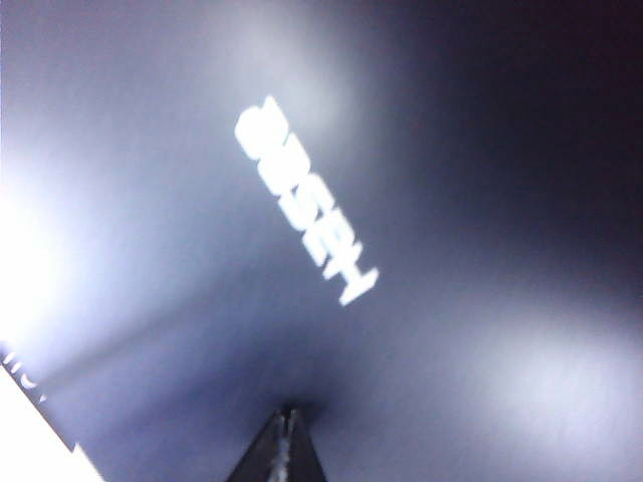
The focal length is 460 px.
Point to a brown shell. I can't find the brown shell in this picture.
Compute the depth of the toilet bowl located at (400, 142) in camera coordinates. The camera can't see the toilet bowl from here.
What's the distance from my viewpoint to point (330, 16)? 151 millimetres.
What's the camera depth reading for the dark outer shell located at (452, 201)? 155 millimetres.
